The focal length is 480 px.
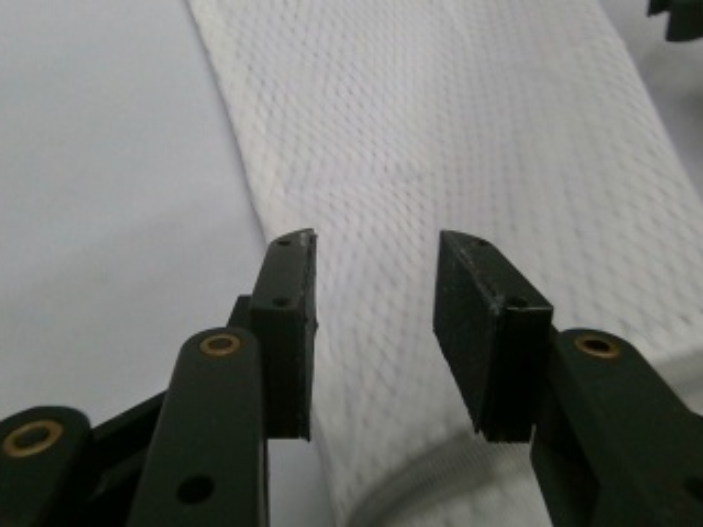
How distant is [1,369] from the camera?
0.122m

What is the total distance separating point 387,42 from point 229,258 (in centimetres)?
14.5

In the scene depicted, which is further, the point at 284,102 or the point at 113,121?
the point at 284,102

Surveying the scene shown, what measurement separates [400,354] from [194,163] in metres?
0.100

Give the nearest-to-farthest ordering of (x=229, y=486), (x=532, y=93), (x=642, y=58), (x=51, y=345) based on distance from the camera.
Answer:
(x=229, y=486) < (x=51, y=345) < (x=532, y=93) < (x=642, y=58)

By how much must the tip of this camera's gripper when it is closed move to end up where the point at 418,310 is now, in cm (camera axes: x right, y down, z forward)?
(2.0, 1.6, 6.8)

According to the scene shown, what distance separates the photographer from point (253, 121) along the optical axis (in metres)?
0.185

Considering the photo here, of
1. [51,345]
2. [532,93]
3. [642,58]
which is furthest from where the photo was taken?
[642,58]

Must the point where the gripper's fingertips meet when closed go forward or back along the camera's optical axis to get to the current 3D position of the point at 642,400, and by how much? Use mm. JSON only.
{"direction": "back", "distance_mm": 49}

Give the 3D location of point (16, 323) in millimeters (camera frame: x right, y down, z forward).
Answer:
(-93, 17, 127)

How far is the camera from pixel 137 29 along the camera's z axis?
0.179 metres

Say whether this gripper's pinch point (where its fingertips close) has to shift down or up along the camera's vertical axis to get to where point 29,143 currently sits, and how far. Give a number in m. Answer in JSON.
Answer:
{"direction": "up", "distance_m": 0.040}

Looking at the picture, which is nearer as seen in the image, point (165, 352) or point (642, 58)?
point (165, 352)

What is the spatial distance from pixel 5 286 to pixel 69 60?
85 mm

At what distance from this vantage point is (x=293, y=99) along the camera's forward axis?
0.200 meters

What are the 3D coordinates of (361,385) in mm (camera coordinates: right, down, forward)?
(3, 41, 161)

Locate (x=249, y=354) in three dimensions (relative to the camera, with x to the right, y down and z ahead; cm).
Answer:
(-1.5, 1.3, 6.9)

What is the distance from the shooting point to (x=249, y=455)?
52 mm

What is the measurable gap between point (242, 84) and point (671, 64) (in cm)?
31.5

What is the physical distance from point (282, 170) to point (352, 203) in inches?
1.19

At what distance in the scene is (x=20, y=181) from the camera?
14.1 cm

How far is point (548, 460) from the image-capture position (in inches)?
2.94

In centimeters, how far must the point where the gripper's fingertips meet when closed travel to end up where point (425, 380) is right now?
6.8

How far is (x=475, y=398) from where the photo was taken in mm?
84

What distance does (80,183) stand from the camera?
0.487 ft

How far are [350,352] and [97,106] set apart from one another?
12.2cm

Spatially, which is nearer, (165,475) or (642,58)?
(165,475)
